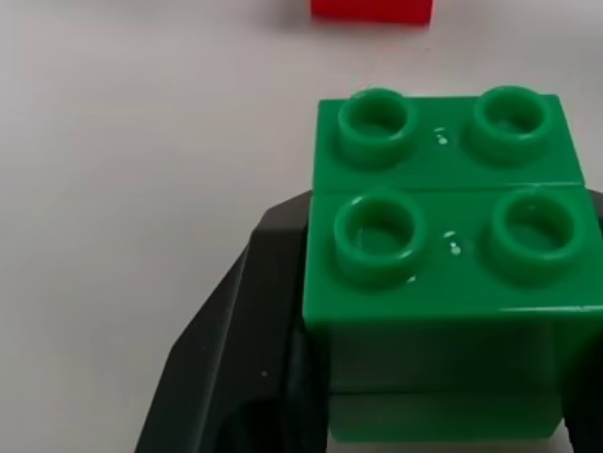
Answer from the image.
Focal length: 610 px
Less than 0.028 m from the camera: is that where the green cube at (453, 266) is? no
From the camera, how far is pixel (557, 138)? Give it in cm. 7.5 cm from the camera.
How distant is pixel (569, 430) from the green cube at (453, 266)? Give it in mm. Roughly 30 mm in a straight line.
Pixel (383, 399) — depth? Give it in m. 0.078 m.
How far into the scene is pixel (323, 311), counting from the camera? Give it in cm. 6.6 cm from the camera.
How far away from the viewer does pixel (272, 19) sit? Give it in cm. I'd estimate 16.4 cm.
